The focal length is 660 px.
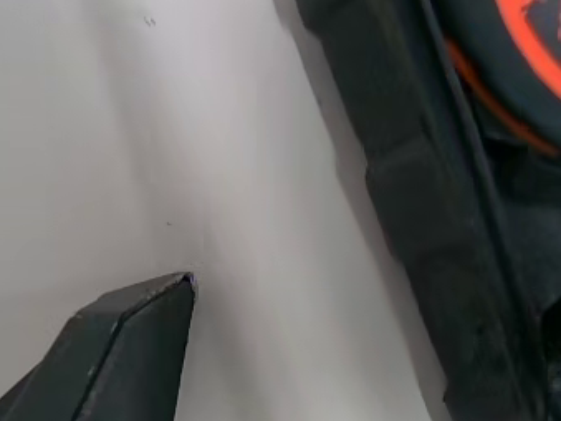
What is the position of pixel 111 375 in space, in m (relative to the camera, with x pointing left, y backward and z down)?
(0.018, -0.072, 0.018)

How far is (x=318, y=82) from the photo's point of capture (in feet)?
0.397

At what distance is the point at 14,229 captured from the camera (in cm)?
9.2

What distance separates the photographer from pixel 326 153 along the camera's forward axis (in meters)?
0.118

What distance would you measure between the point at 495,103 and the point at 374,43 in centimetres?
2.1

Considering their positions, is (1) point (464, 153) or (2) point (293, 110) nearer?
(1) point (464, 153)

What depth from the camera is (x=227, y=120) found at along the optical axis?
11.1cm

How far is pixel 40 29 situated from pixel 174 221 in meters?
0.033

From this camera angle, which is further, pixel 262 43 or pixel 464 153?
pixel 262 43

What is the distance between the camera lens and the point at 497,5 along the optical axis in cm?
10.0

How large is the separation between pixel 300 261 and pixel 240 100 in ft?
0.094

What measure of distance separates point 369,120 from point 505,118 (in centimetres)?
2.2

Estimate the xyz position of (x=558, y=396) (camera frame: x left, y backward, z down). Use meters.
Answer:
(-0.046, -0.101, 0.031)

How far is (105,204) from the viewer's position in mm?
99

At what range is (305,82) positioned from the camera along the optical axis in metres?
0.120

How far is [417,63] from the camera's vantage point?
9.4 centimetres

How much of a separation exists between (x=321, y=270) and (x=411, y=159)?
25 millimetres

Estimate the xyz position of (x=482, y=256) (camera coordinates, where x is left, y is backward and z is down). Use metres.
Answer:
(-0.029, -0.093, 0.007)

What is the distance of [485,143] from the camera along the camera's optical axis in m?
0.104
